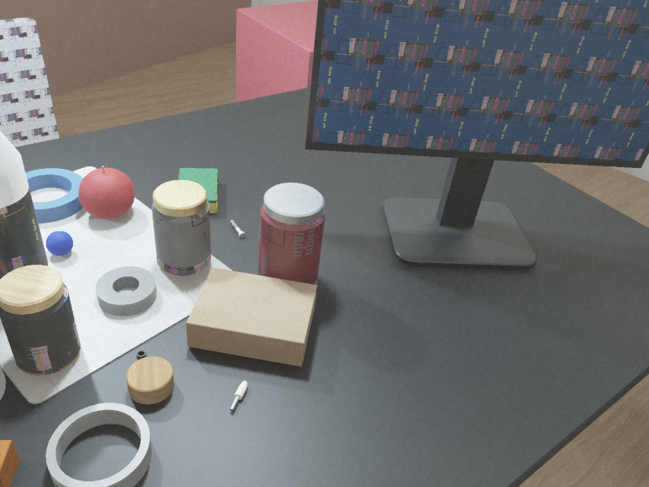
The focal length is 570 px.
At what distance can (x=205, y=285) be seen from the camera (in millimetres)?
699

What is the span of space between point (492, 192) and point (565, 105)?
26.3 centimetres

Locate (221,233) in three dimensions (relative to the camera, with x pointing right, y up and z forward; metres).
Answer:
(-0.154, 0.015, 0.852)

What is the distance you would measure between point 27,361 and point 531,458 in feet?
1.770

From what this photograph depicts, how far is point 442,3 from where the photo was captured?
687 mm

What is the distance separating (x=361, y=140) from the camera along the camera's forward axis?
793 millimetres

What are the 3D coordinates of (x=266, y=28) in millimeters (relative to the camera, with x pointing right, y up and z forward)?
(-164, 611, 1624)

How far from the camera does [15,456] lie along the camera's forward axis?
53.3 cm

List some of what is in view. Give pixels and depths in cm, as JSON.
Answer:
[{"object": "ball", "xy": [59, 243], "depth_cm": 75.4}, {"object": "plug", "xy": [239, 394], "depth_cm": 61.9}, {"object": "jar", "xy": [291, 233], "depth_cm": 68.2}, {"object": "cylinder", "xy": [150, 380], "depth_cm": 60.4}]

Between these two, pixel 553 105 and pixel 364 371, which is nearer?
pixel 364 371

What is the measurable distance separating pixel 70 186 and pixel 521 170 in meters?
0.803

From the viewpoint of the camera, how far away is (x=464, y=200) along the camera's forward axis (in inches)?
34.66

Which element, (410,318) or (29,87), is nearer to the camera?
(410,318)

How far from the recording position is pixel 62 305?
1.922ft

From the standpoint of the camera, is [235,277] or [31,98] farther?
[31,98]

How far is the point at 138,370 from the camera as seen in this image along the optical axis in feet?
2.009

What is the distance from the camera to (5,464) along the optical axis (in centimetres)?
51.1

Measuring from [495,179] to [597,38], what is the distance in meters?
0.366
